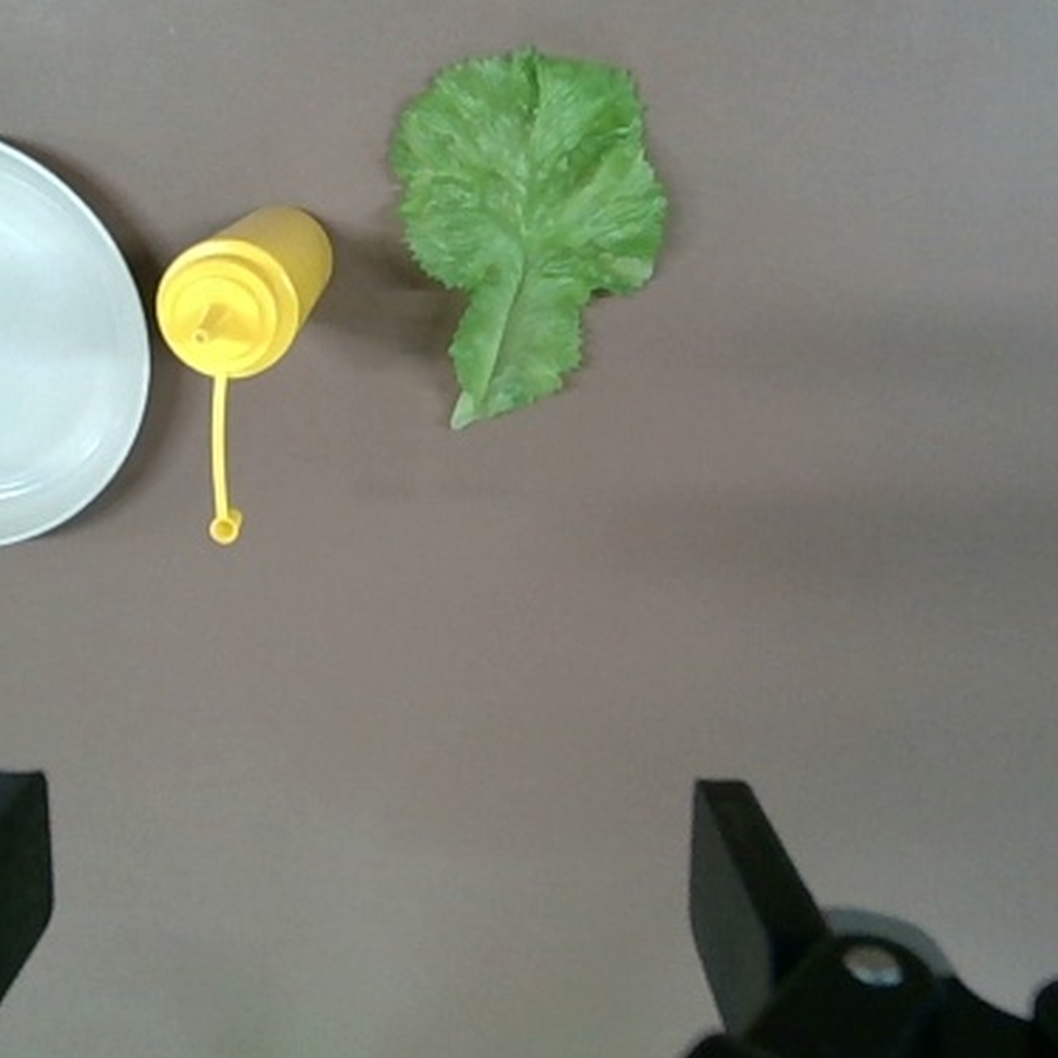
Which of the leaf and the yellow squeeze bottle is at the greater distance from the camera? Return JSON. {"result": "leaf"}
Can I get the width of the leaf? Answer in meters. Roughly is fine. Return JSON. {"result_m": 0.11}
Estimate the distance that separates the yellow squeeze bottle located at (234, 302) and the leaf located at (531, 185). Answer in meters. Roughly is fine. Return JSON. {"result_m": 0.17}
